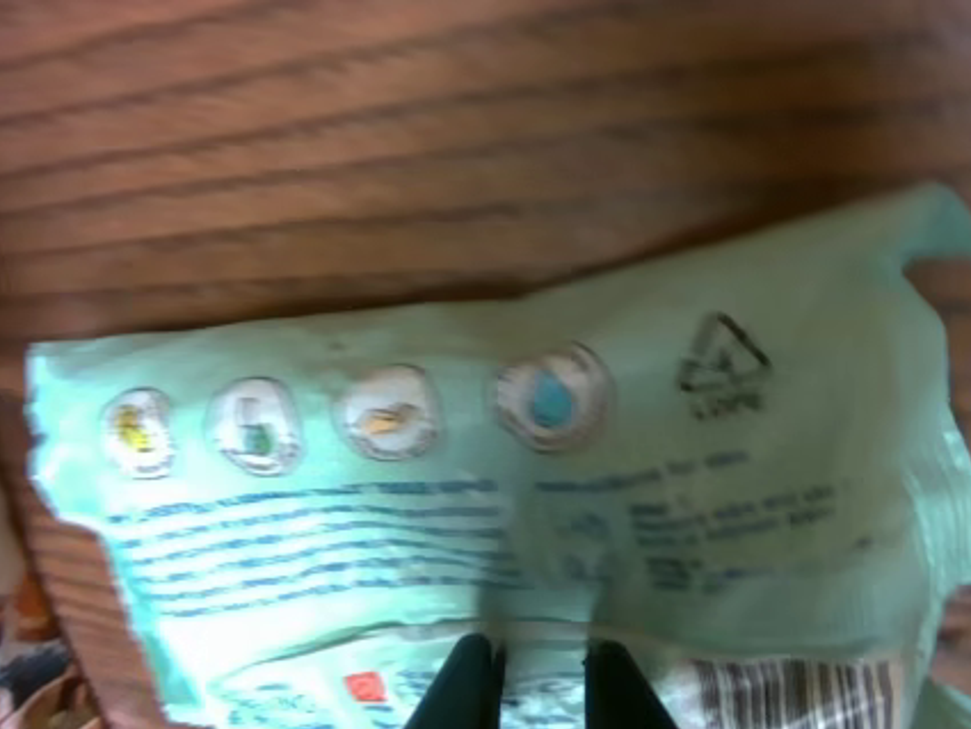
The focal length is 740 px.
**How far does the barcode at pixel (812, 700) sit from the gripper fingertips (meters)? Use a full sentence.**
The gap between the jaw tips and the barcode at pixel (812, 700) is about 0.031 m.

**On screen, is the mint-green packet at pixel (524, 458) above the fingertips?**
Yes.

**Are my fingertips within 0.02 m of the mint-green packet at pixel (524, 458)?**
no

